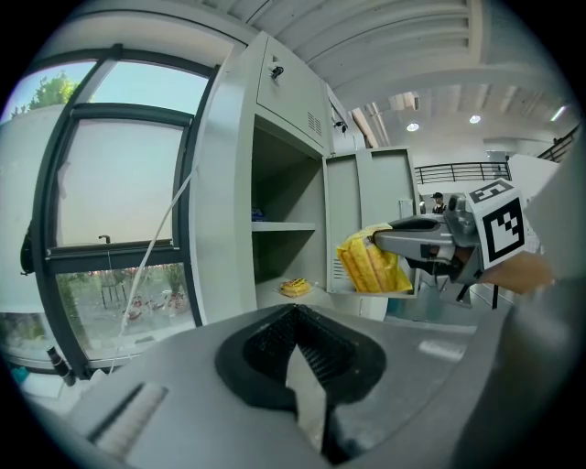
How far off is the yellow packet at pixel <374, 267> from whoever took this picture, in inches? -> 7.8 inches.
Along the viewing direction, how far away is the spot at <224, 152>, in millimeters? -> 226 millimeters.
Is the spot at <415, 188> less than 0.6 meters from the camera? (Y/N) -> Y.
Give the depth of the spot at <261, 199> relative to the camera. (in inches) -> 25.3 inches.
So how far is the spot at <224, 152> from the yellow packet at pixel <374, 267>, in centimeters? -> 33.4 centimeters.
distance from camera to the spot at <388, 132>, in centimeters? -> 416.0 centimeters.
